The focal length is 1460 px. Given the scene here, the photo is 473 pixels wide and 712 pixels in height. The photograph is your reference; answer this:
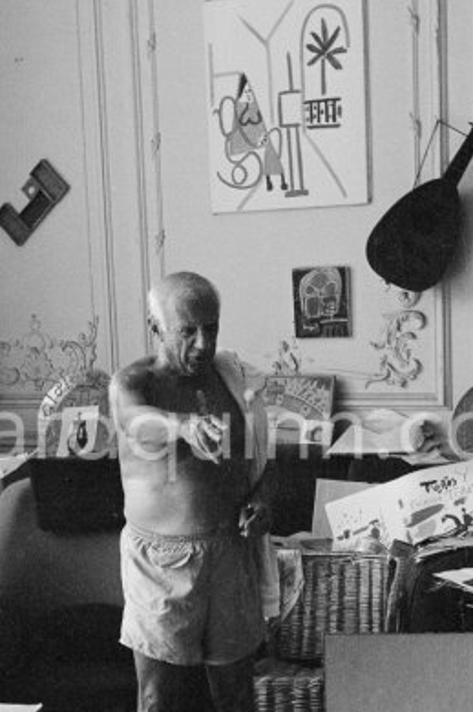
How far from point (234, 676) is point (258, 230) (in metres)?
2.92

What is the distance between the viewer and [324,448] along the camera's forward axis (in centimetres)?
581

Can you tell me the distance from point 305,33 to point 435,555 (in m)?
2.50

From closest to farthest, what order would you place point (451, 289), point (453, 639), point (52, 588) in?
1. point (453, 639)
2. point (52, 588)
3. point (451, 289)

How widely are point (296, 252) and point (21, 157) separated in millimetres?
1357

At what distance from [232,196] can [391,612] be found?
8.06ft

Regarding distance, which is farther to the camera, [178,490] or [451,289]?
[451,289]

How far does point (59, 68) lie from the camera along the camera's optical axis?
6.40 metres

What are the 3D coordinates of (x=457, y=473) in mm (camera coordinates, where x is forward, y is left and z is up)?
(4613, -689, -370)

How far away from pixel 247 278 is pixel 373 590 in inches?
85.2

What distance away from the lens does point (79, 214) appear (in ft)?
21.0

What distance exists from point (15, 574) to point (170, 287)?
1315mm

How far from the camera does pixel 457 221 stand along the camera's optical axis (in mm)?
5715

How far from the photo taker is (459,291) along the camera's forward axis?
5.76 meters

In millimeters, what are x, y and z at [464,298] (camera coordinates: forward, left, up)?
(5754, -876, 217)

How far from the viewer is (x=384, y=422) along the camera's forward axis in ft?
19.2

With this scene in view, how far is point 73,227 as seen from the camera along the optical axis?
252 inches

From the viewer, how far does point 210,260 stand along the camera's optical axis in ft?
20.3

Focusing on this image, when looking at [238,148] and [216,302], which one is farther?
[238,148]

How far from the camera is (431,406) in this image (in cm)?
581

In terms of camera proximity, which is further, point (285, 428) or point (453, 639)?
point (285, 428)

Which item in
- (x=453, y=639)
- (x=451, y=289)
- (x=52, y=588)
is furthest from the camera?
(x=451, y=289)

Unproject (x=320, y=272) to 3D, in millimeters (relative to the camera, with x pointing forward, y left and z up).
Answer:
(5983, -335, 331)
